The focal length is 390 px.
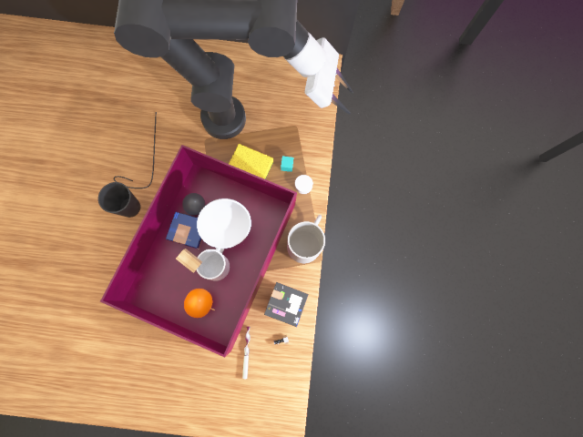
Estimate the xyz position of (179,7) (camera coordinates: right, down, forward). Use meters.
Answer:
(-0.195, -0.368, 0.678)

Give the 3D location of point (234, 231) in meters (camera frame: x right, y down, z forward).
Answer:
(-0.138, 0.032, 0.943)

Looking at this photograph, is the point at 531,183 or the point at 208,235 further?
the point at 531,183

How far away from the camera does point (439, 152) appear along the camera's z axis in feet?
6.481

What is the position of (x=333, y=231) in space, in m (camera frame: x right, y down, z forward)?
(0.204, 0.064, 1.875)

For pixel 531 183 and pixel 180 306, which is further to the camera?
pixel 531 183

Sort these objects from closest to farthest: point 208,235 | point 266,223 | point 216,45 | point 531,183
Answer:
point 208,235 < point 266,223 < point 216,45 < point 531,183

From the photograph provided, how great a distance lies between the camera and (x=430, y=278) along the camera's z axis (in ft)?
6.039

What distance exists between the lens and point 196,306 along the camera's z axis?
90.1 centimetres

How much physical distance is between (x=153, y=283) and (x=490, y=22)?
2237mm

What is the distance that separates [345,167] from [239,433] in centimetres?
134.3

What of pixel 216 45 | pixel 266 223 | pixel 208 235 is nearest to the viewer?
pixel 208 235

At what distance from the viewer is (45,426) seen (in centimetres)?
166.3

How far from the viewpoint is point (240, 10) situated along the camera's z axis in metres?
0.709

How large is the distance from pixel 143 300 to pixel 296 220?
0.434 meters

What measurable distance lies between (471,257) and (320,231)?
49.10 inches

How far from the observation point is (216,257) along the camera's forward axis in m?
0.990

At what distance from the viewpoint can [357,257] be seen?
1852 millimetres

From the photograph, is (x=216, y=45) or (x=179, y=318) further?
(x=216, y=45)

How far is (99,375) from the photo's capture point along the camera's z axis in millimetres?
931

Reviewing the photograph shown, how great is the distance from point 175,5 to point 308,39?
0.261 metres

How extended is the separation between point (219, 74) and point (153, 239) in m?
0.440

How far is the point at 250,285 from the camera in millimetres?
982
